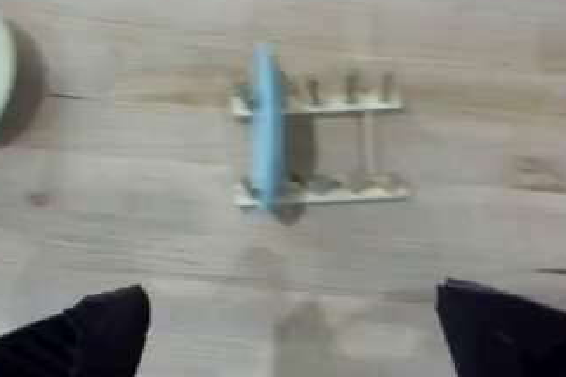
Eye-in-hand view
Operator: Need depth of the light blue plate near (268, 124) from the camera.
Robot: Close to 15 inches.
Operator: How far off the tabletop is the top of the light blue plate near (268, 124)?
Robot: Its top is 5 inches up.
